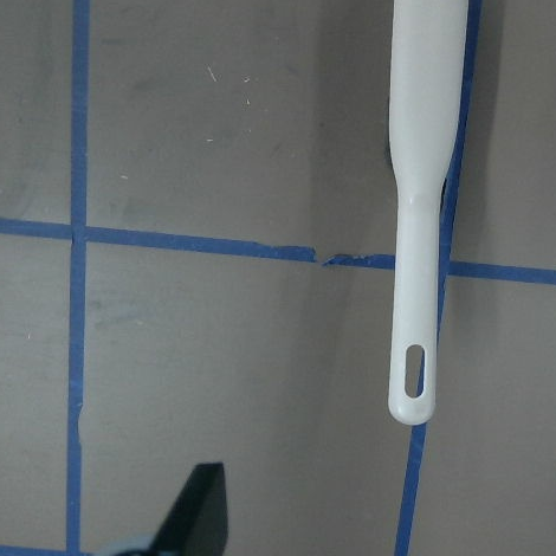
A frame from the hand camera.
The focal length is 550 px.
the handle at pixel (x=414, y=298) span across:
2 centimetres
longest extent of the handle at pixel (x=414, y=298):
12 centimetres
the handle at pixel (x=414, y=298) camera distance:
29 centimetres
